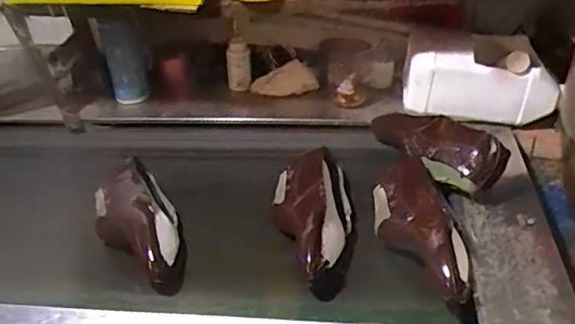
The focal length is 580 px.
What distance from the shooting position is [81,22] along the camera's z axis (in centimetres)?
103.9

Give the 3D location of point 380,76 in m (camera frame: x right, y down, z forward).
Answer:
(0.186, -0.173, 1.168)

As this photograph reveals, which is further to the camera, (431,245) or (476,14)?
(476,14)

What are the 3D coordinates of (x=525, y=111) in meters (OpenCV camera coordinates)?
(0.436, -0.091, 1.061)

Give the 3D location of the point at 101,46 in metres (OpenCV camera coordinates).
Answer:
(-0.343, -0.213, 1.068)

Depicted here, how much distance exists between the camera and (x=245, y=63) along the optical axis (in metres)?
1.18

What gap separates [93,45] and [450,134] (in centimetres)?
66.2

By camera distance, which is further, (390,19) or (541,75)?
(390,19)

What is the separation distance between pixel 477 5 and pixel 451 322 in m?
0.68

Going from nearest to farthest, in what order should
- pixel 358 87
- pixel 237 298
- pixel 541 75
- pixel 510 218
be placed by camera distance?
pixel 237 298 → pixel 510 218 → pixel 541 75 → pixel 358 87

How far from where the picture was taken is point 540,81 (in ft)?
3.38

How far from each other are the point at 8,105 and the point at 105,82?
0.616 feet

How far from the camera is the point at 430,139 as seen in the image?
929 mm

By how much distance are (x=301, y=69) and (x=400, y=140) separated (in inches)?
10.76

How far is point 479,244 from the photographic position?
0.82m

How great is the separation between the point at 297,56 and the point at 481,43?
368 millimetres

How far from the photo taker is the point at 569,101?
1013 millimetres

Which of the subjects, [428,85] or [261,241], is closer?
[261,241]

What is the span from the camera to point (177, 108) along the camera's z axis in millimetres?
1120

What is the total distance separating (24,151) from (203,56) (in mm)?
398

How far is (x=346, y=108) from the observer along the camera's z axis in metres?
1.14

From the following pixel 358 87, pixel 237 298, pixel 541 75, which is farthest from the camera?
pixel 358 87

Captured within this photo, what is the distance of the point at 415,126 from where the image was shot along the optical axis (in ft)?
3.19
